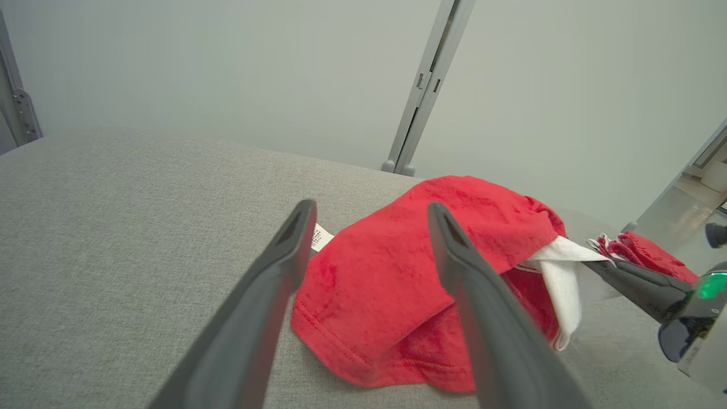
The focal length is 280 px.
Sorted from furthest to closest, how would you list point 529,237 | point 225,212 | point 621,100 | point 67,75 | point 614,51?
point 621,100, point 614,51, point 67,75, point 225,212, point 529,237

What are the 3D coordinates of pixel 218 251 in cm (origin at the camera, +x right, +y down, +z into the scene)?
(-13.2, 5.1, 25.0)

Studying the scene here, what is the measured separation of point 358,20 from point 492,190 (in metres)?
0.576

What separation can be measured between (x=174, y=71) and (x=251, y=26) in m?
0.228

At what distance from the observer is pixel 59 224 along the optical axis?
0.230 metres

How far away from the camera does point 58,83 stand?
25.39 inches

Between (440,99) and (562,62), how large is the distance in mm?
344

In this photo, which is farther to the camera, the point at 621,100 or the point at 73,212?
the point at 621,100

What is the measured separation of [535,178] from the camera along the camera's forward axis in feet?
3.073

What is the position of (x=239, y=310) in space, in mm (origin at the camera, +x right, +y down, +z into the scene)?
(-28, 26, 62)

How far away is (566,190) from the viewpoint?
96.7 centimetres

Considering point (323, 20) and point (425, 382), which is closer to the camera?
point (425, 382)

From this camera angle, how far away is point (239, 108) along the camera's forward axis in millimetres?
734

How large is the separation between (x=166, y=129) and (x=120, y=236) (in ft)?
2.093

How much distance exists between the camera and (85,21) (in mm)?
586

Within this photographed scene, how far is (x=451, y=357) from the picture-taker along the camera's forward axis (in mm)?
200

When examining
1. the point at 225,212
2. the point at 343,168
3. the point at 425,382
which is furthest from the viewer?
the point at 343,168

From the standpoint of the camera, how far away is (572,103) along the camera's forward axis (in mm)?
803

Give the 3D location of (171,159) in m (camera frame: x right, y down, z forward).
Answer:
(-0.248, -0.046, 0.350)

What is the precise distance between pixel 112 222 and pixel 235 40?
568 mm

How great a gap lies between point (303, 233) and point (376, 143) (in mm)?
764

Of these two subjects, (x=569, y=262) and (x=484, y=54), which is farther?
(x=484, y=54)

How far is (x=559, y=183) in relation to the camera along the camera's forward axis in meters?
0.950
